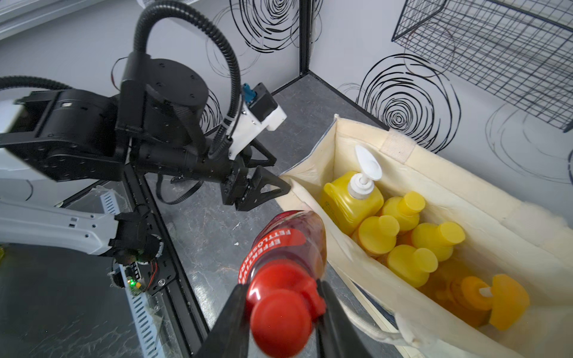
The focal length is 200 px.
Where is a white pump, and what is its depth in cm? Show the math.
Location: (361, 185)
Opposite edges: (361, 199), (370, 152)
Span in the image = √((370 − 361)² + (199 − 152)²) = 48 px
Actual span ≈ 6.8 cm
Depth = focal length × actual span / span in the image = 200 × 6.8 / 48 = 28.3 cm
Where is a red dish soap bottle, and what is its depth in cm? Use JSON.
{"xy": [291, 303], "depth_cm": 7.0}
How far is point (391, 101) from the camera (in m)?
0.638
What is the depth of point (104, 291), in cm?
48.8
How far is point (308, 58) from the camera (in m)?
0.821
